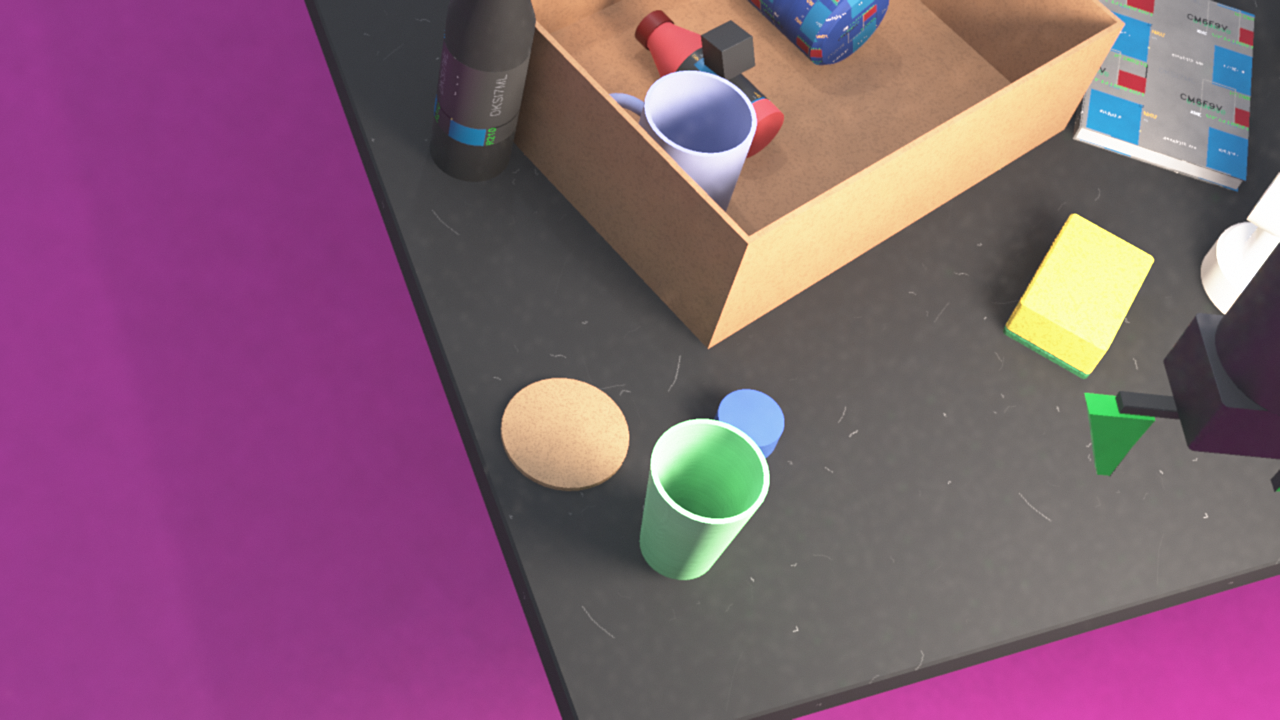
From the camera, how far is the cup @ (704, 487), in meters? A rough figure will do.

Approximately 1.1 m.

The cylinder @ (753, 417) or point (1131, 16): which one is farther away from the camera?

That would be point (1131, 16).

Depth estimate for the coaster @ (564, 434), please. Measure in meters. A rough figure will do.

Roughly 1.1 m from the viewpoint.

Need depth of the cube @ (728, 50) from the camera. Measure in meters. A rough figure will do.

Depth: 1.3 m.

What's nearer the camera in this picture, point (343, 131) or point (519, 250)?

Point (519, 250) is nearer.

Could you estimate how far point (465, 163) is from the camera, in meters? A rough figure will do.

That's 1.2 m.

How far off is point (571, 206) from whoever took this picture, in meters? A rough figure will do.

That's 1.2 m.

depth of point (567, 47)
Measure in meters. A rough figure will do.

About 1.3 m from the camera.

